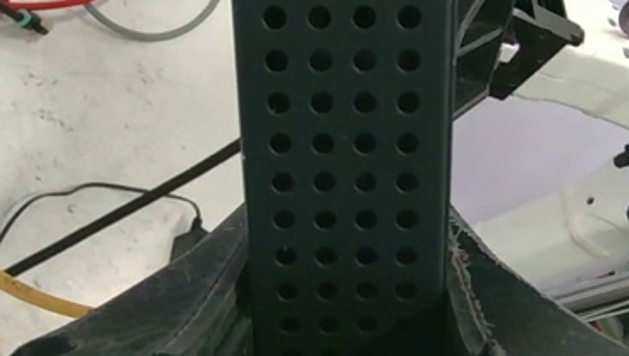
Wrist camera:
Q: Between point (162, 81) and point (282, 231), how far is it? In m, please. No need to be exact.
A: 0.60 metres.
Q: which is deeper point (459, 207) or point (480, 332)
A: Point (459, 207).
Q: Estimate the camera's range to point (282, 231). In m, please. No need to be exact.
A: 0.10 metres.
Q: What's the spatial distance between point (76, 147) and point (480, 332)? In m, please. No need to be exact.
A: 0.54 metres.
